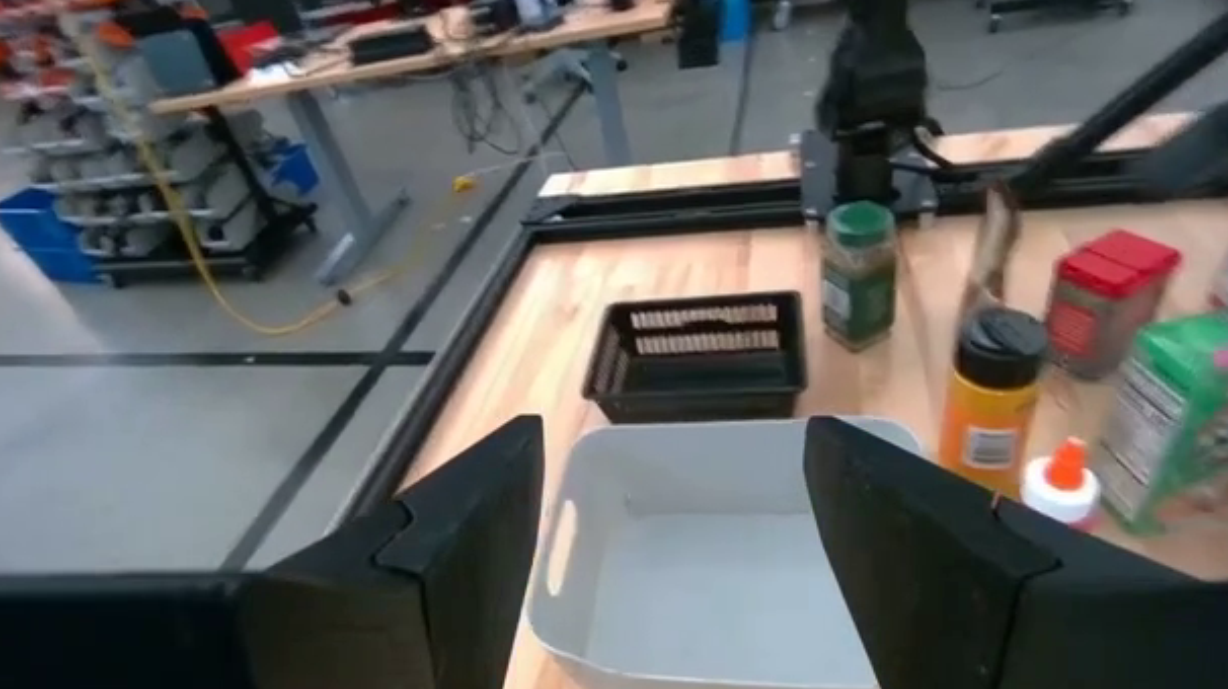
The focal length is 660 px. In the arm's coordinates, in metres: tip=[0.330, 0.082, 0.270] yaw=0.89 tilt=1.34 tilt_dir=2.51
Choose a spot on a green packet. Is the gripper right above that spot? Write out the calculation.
Green packet: at (1174, 461)
Going straight down, the gripper lands: below the picture
Offset right in the picture: about 0.230 m
Offset up in the picture: about 0.156 m
Picture right, in the arm's axes = (cos(yaw), sin(yaw)) = (cos(0.89), sin(0.89)) = (0.629, 0.777)
Picture up, in the arm's axes = (-sin(yaw), cos(yaw)) = (-0.777, 0.629)
Move = offset right * picture right + offset up * picture up = 0.230 * (0.629, 0.777) + 0.156 * (-0.777, 0.629) = (0.023, 0.277) m
New position = tip + move = (0.330, 0.082) + (0.023, 0.277) = (0.353, 0.359) m
Distance to move = sqrt(0.023^2 + 0.277^2) = 0.278 m
Lined up (within 0.02 m)? 0.278 >= 0.02, so no
